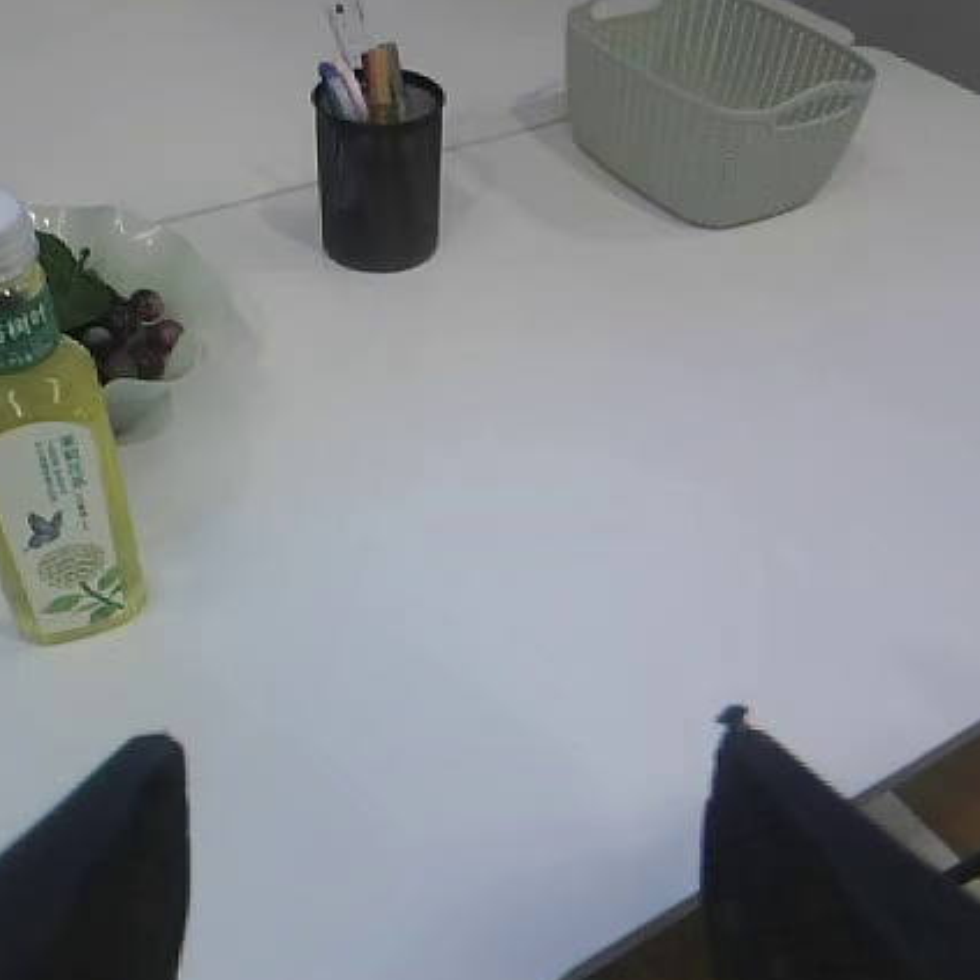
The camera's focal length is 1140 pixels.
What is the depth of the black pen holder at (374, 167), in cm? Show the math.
Actual span ≈ 7.9 cm
Edges: (317, 178), (440, 168)
Apparent span = √((440 - 317)² + (178 - 168)²) = 123 px
Distance = focal length × actual span / apparent span = 1140 × 7.9 / 123 = 73.2 cm
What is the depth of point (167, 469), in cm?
61.4
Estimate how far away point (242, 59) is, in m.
1.003
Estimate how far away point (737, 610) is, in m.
0.547
